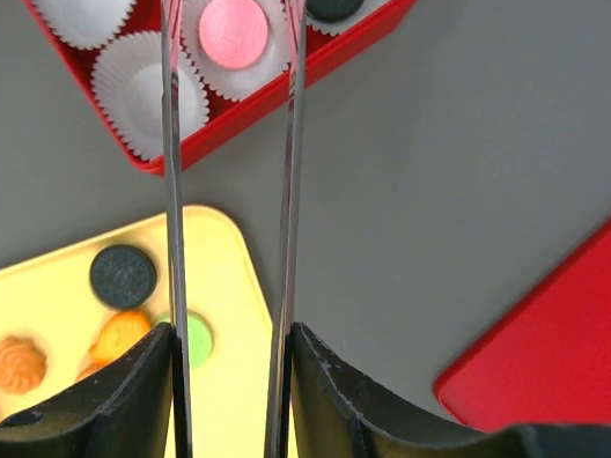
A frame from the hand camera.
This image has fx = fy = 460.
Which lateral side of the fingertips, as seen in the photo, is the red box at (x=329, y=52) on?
right
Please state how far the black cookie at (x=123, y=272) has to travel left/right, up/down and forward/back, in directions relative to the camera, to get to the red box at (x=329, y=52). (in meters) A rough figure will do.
0.13 m right / 0.12 m up / 0.06 m back
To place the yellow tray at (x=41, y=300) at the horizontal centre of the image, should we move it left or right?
right
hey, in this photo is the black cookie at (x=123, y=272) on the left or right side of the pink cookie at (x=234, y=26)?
left
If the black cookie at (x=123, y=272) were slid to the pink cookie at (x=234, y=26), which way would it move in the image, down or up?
up
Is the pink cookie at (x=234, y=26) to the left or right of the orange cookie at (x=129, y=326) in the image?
right
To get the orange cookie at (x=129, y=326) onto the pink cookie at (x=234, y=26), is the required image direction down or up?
up
